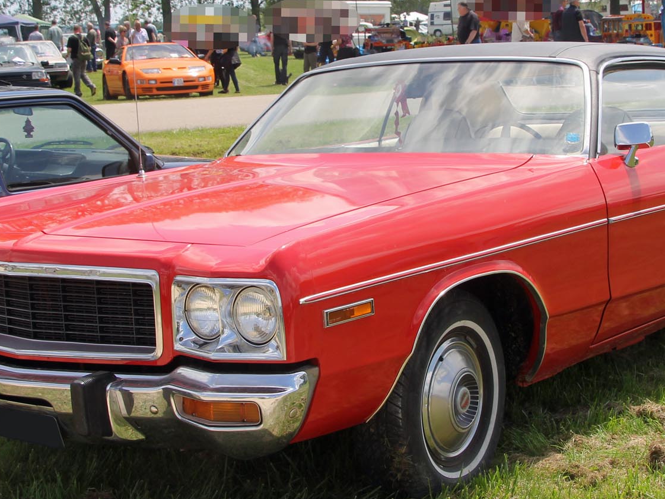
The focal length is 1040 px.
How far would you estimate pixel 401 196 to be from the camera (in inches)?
131

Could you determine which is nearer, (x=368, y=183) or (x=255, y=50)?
(x=368, y=183)

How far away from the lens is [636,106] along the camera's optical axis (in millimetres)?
4381

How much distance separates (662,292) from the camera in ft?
13.6

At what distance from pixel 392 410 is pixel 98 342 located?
880mm

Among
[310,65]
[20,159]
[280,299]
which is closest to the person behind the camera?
[280,299]

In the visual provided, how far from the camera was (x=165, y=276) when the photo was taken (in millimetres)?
2823

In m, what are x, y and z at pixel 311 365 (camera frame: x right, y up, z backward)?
(-0.06, -0.31, -2.80)

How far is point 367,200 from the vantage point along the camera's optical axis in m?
3.29

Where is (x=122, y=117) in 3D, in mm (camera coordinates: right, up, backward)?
(-3672, 2306, -18157)

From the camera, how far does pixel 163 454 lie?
151 inches

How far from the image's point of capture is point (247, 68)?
36.7 meters

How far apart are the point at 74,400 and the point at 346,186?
1.18 metres

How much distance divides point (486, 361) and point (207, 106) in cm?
1744

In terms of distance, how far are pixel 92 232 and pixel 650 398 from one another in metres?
2.38

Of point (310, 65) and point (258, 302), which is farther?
point (310, 65)

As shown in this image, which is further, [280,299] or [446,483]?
[446,483]

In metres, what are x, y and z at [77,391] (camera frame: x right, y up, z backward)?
(-0.70, -0.39, -2.89)

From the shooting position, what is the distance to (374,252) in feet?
9.69

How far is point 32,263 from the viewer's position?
306 cm

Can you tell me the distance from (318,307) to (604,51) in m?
2.24

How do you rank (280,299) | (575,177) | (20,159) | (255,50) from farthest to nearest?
(255,50), (20,159), (575,177), (280,299)

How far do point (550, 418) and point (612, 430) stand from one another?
9.4 inches
